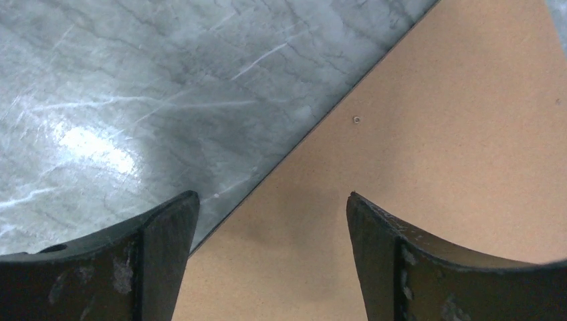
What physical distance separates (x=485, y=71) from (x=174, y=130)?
0.590ft

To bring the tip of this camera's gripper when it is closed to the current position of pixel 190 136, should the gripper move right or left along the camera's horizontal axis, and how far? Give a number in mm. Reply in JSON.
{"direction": "left", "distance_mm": 39}

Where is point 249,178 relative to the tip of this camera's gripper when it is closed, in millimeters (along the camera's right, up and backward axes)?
(-12, 8, -8)

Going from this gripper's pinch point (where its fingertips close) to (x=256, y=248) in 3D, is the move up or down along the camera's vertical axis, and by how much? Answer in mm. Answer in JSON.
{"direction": "down", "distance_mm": 34}

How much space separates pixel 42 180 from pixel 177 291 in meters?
0.082

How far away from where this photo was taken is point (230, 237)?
16.6 centimetres

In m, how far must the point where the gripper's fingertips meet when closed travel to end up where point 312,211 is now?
0.036

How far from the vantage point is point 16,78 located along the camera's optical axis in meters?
0.117

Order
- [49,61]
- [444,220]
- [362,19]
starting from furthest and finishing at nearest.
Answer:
[444,220] > [362,19] > [49,61]

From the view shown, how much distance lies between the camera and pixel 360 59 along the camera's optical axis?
0.149 m

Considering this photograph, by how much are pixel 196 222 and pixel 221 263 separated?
0.132 ft

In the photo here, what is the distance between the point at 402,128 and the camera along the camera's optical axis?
0.169 metres

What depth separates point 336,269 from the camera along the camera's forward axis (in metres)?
0.194

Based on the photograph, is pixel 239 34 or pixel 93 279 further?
pixel 239 34

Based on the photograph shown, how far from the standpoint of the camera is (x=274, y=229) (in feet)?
0.563

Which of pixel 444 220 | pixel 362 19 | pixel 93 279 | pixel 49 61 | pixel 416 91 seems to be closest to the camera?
pixel 93 279

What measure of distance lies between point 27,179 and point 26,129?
0.024 metres

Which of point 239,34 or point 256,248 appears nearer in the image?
point 239,34

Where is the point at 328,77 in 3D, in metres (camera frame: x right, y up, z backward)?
(0.024, 0.043, -0.148)

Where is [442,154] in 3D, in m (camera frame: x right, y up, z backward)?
(0.101, 0.005, -0.182)

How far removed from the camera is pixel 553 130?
0.651 ft

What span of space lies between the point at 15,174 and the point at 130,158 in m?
0.049

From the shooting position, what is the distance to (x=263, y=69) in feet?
0.457

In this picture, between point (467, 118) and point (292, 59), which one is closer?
point (292, 59)

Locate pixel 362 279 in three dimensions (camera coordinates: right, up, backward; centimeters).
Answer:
(3.3, -4.9, -12.0)

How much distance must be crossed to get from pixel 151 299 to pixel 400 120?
0.151m

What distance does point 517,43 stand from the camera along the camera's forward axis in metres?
0.168
